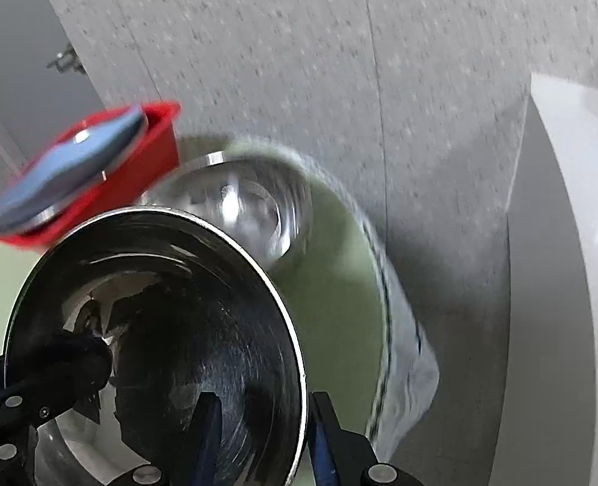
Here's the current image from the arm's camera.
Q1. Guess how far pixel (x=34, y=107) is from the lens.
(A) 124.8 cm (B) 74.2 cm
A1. A

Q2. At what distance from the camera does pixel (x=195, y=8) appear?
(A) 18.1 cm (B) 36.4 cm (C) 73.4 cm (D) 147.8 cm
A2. C

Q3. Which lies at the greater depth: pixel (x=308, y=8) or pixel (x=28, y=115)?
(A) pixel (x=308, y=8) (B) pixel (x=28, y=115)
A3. B

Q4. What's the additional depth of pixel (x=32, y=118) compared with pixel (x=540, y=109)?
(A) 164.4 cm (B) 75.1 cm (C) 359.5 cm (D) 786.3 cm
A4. B

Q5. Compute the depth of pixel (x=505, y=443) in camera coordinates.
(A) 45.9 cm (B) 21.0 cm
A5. A

